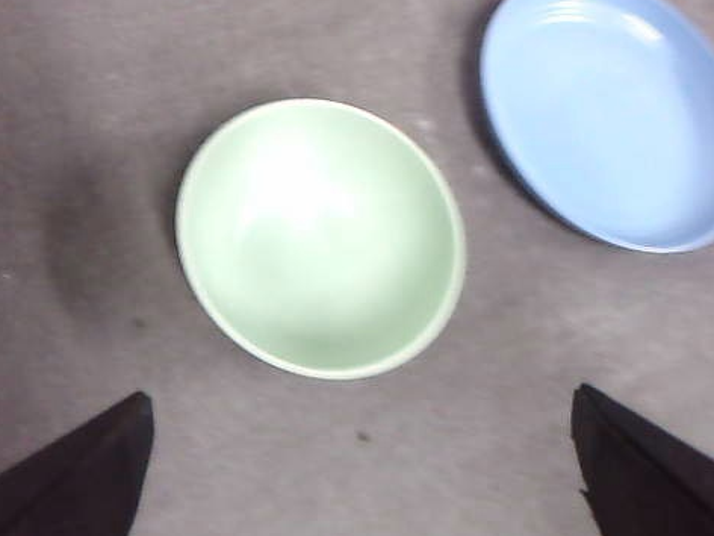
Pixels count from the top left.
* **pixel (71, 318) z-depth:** 32.8 cm
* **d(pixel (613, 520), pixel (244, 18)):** 36.5 cm
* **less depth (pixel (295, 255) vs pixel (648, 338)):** Pixel (295, 255)
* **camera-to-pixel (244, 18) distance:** 40.2 cm
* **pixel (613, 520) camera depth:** 10.6 cm
